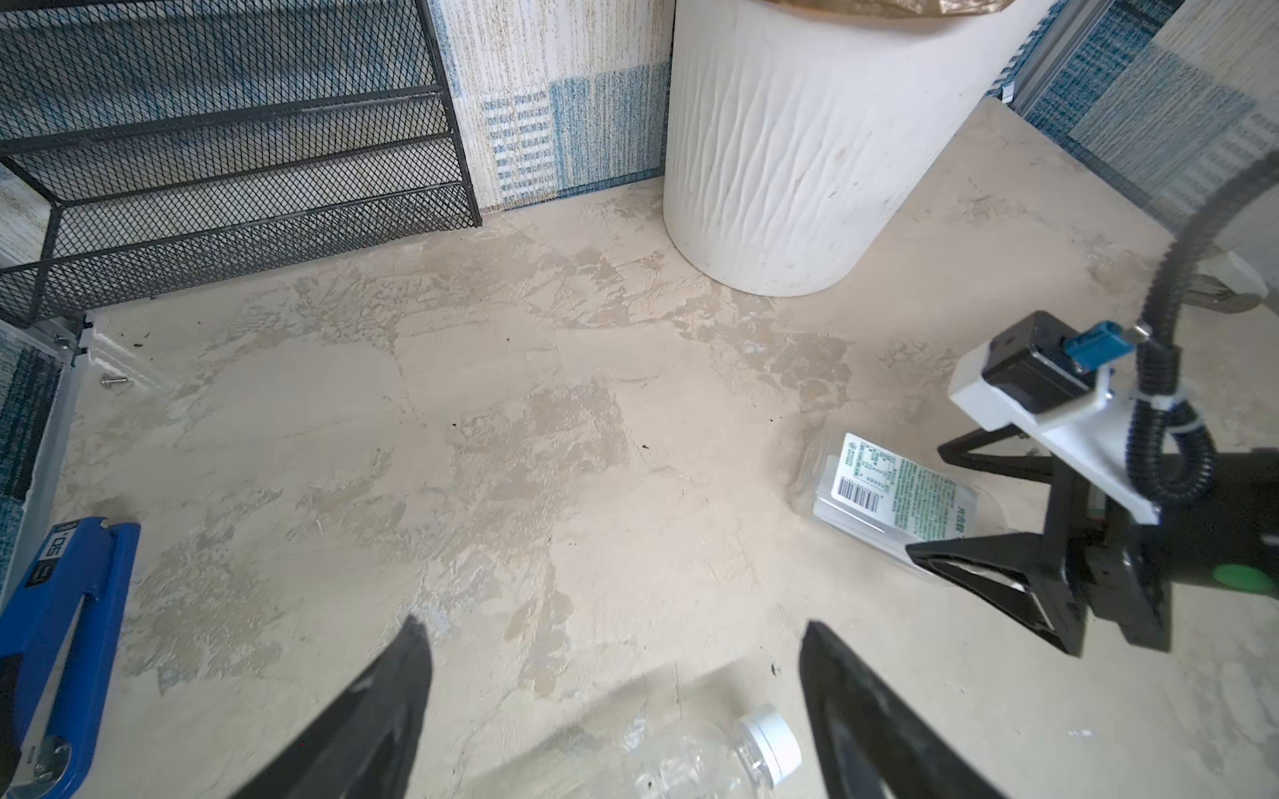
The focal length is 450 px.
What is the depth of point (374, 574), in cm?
31.5
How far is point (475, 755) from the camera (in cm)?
26.9
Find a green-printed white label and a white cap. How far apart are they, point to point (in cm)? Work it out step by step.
Green-printed white label: at (886, 487), depth ≈ 31.3 cm
White cap: at (766, 728), depth ≈ 24.1 cm
Difference in the image plane ≈ 15.2 cm
Depth difference = 31.3 - 24.1 = 7.2 cm
Distance = √(difference in the image plane² + depth difference²) = √(15.2² + 7.2²) = 16.8 cm
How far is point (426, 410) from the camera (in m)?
0.376
